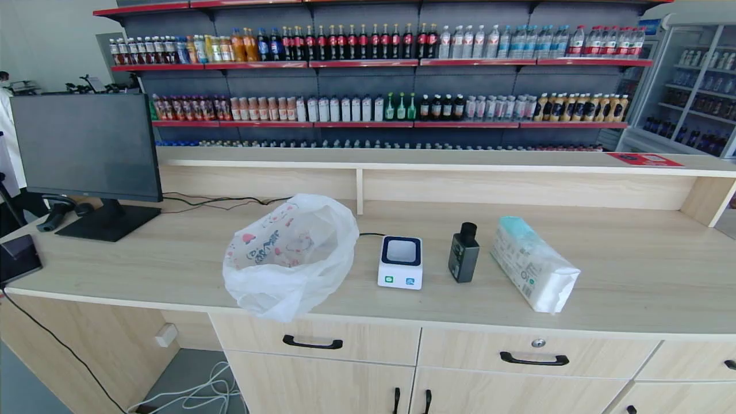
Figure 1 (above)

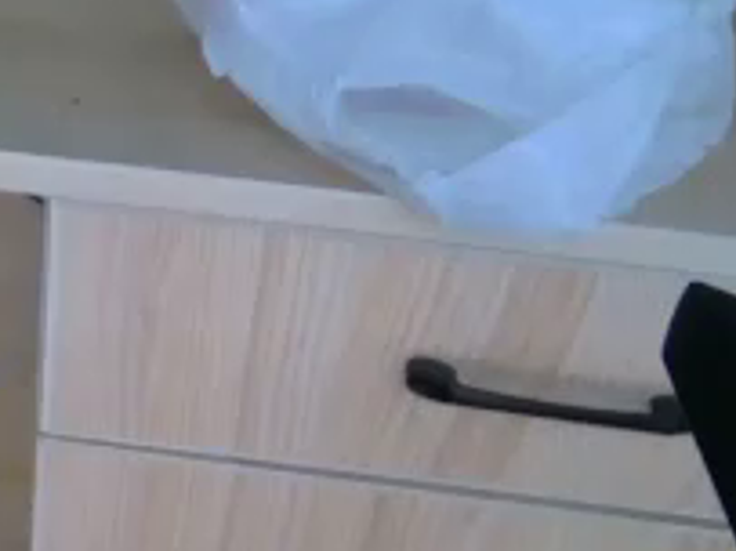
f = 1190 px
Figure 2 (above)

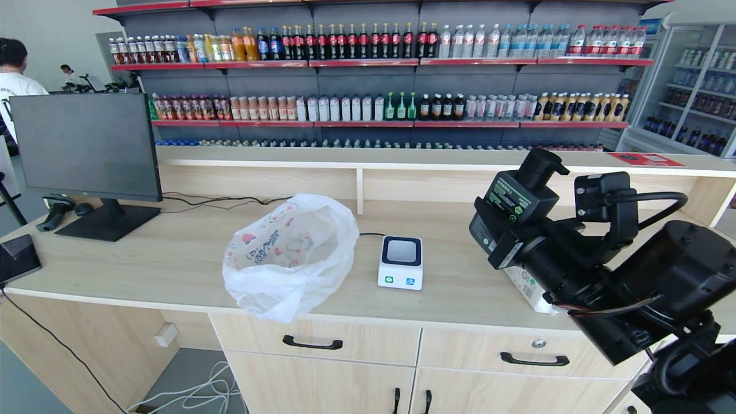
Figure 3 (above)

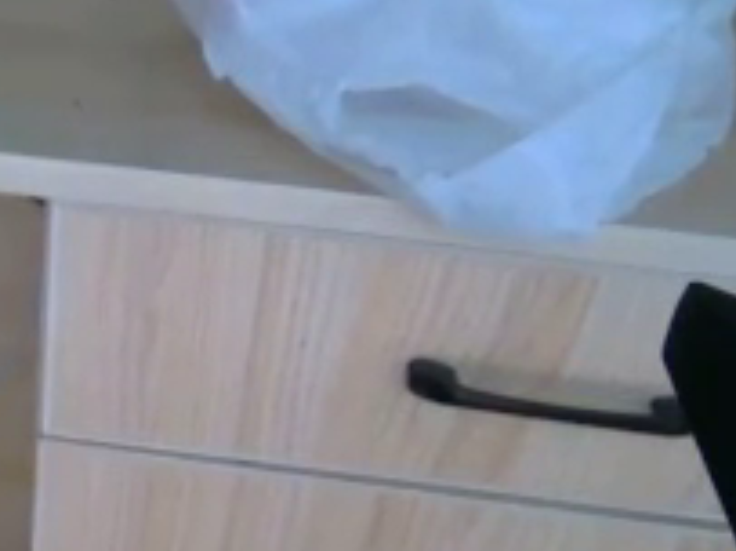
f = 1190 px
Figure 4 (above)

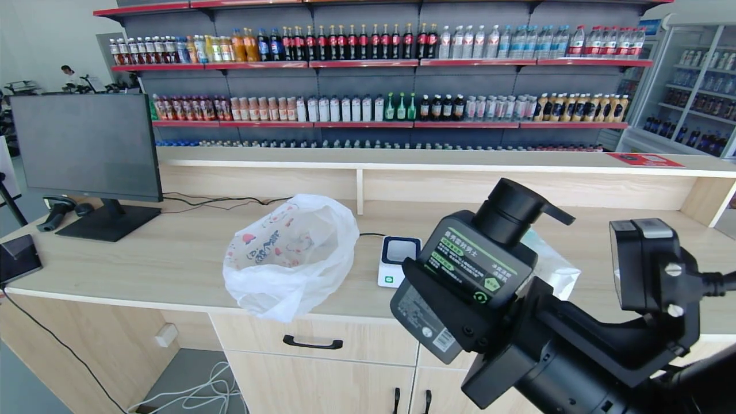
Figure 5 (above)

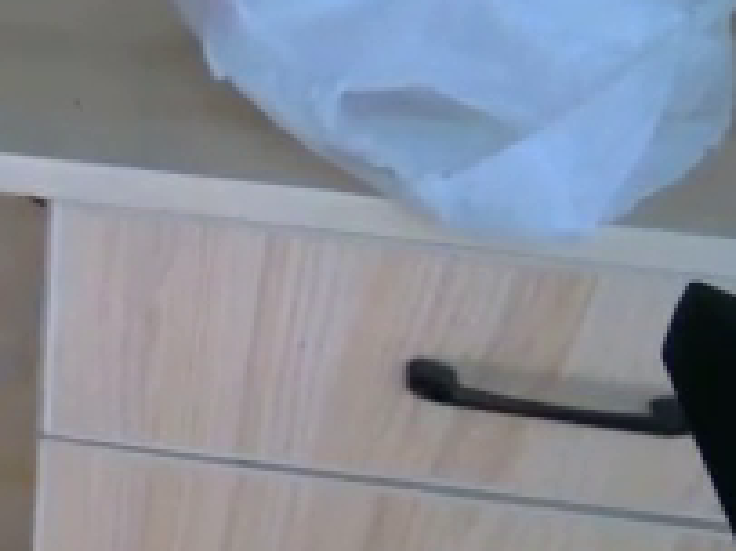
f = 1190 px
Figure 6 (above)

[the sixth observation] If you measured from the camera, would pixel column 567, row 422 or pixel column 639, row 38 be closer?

pixel column 639, row 38

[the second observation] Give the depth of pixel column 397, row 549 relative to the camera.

59.9 cm

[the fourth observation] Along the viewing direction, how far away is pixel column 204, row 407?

54.5 cm

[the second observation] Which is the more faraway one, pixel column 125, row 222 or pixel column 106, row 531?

pixel column 106, row 531

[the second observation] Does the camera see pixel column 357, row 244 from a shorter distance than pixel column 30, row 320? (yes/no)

yes

